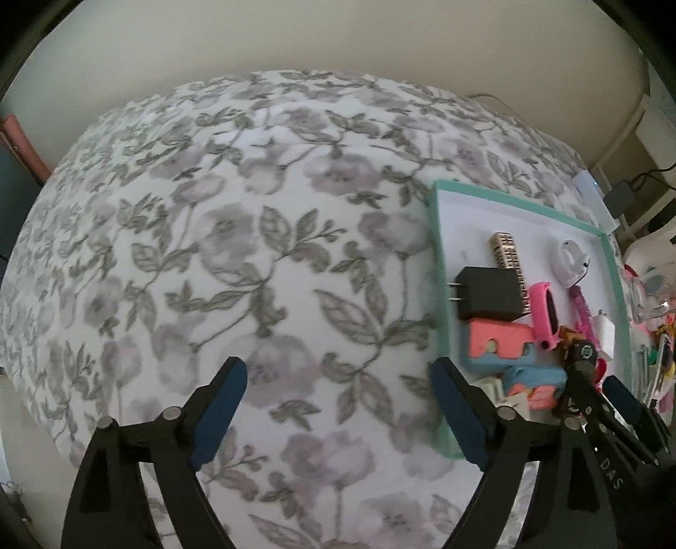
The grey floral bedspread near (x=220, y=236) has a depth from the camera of 222 millimetres.
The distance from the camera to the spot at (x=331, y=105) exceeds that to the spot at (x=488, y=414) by 227 millimetres.
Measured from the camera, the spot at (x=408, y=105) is 303 millimetres away.
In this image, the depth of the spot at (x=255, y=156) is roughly 257 millimetres.
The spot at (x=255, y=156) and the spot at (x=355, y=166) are 115 millimetres apart.
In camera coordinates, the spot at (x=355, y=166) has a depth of 248 millimetres.
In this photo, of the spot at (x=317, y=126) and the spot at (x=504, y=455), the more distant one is the spot at (x=317, y=126).
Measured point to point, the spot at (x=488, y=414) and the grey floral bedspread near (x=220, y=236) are 239 millimetres apart.
